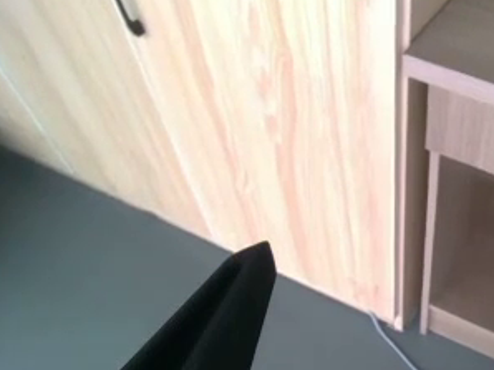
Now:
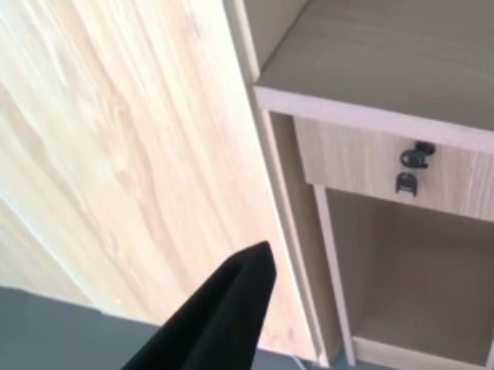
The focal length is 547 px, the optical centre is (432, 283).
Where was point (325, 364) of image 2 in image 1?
[399, 327]
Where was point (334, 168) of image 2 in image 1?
[453, 137]
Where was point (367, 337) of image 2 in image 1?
[443, 308]
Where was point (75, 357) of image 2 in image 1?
[185, 279]
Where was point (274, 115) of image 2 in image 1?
[412, 82]
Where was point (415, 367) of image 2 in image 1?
[481, 346]
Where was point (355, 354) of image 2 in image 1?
[428, 323]
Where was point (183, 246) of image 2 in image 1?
[303, 191]
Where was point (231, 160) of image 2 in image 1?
[366, 117]
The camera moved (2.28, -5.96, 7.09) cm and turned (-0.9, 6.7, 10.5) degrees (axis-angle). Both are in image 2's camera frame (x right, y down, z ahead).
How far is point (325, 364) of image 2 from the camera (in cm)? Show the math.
Same point in image 1: (399, 327)
Lens distortion: small
With the camera's turn undone = (399, 327) rotated by (0.9, -6.7, -10.5) degrees = (342, 330)
Parallax in y = 330 − 364 = -34 px
Pixels from centre = 330 − 283 = 47 px
Depth = (focal length × move down − pixels from centre × move ahead) / parallax = (547 × (-5.96) − 47 × 7.09) / (-34) = (-3260.12 − 333.23) / (-34) = -3593.35 / (-34) = 105.7 cm
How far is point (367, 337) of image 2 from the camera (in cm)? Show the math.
Same point in image 1: (443, 308)
Lens distortion: small
With the camera's turn undone = (443, 308) rotated by (0.9, -6.7, -10.5) degrees = (383, 303)
Parallax in y = 303 − 337 = -34 px
Pixels from centre = 303 − 283 = 20 px
Depth = (focal length × move down − pixels from centre × move ahead) / parallax = (547 × (-5.96) − 20 × 7.09) / (-34) = (-3260.12 − 141.8) / (-34) = -3401.92 / (-34) = 100.1 cm
